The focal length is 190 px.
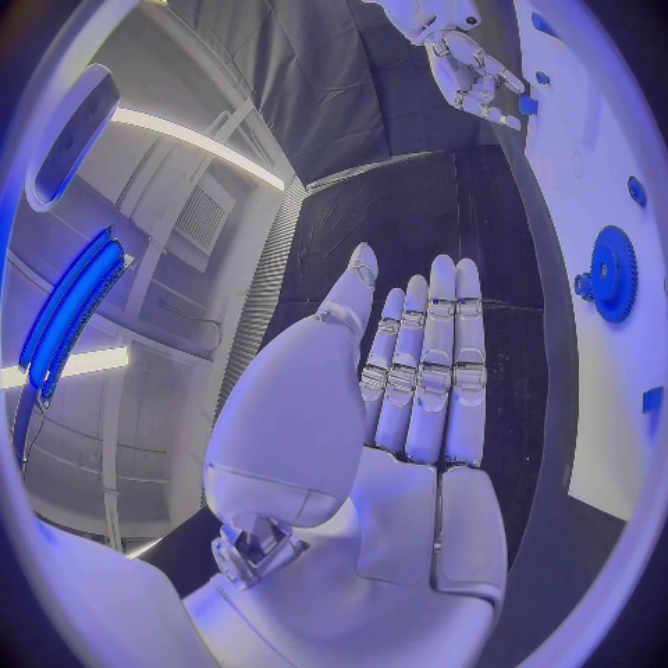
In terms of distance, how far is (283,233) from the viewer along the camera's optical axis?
141.2 centimetres

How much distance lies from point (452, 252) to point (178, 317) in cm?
216.0

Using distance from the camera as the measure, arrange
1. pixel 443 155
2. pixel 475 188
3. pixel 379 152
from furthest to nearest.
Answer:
pixel 379 152 > pixel 443 155 > pixel 475 188

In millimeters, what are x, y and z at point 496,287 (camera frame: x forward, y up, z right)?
(523, 146, 577)

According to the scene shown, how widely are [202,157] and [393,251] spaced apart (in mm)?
1844

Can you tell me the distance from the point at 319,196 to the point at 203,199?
1297 millimetres

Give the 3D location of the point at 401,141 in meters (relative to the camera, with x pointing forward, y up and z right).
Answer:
(0.866, 0.957, 0.398)

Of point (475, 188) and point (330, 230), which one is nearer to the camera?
point (475, 188)

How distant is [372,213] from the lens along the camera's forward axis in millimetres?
932

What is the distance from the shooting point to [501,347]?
1.589 ft

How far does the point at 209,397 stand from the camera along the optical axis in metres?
1.510

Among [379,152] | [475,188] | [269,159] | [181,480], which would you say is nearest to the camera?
[475,188]

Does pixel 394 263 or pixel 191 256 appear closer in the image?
pixel 394 263

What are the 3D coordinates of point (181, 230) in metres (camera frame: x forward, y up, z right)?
(1.363, 0.842, -1.508)

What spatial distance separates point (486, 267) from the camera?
55.6 centimetres

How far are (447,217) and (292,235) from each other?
1046 millimetres

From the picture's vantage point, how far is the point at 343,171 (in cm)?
115.5

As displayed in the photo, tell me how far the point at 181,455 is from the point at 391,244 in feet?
7.210

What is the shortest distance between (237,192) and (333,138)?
1465 millimetres

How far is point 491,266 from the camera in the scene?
54.3 cm

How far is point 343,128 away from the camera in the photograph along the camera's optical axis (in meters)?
0.875

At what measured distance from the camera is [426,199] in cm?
76.5
